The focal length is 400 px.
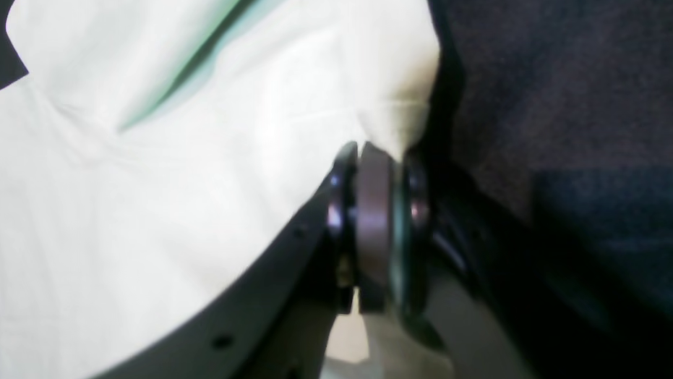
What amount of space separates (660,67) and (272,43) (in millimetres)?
109

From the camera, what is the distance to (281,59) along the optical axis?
0.436 feet

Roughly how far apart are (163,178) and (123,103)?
32 mm

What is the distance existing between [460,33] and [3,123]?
0.246m

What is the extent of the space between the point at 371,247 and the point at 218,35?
0.103m

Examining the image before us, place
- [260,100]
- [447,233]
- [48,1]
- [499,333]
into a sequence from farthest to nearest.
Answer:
1. [48,1]
2. [260,100]
3. [447,233]
4. [499,333]

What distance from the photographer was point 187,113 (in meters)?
0.160

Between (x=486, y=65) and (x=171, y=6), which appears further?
(x=171, y=6)

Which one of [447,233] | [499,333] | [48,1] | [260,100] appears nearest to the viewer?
[499,333]

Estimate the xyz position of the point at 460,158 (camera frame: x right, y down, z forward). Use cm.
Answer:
(3.4, -0.9, 10.7)

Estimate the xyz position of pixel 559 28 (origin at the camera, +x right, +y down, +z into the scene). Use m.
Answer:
(0.055, -0.040, 0.092)

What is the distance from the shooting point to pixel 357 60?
110mm

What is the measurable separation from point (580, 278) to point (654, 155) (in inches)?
1.37

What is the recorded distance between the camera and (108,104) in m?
0.173

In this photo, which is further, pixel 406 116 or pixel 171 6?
pixel 171 6

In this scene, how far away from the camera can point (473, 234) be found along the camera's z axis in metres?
0.078

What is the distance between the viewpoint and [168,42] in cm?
15.1

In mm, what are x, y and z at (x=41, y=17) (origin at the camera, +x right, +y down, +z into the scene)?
(-129, -76, 195)

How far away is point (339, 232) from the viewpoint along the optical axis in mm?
87

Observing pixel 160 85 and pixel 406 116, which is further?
pixel 160 85

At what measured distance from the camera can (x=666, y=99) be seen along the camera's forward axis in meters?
0.082

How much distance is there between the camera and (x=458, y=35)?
105 millimetres

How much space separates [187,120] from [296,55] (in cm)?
5.5
